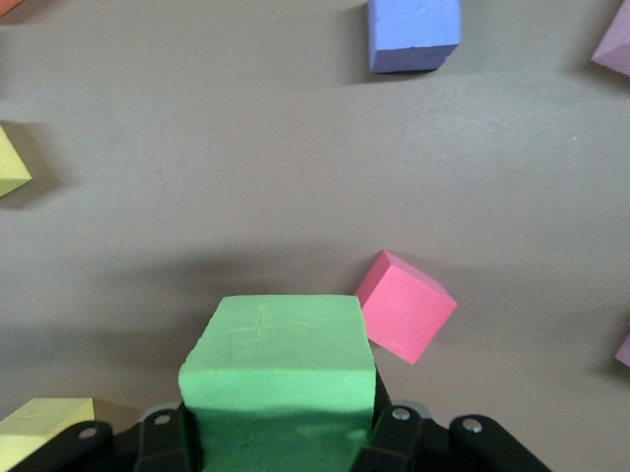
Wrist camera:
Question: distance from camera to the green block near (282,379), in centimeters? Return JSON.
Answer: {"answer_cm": 11.2}

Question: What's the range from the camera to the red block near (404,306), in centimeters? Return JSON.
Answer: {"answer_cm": 29.0}

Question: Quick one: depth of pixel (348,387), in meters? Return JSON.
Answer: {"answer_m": 0.112}

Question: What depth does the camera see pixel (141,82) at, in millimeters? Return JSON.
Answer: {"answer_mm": 341}

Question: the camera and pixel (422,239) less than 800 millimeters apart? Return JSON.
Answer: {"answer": true}

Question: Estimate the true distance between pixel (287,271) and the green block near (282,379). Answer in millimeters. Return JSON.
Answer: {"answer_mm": 242}

